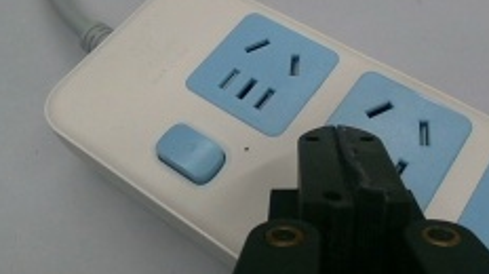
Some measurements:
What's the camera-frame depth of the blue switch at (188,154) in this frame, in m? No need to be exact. 0.12 meters
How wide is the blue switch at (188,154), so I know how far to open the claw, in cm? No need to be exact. 1 centimeter
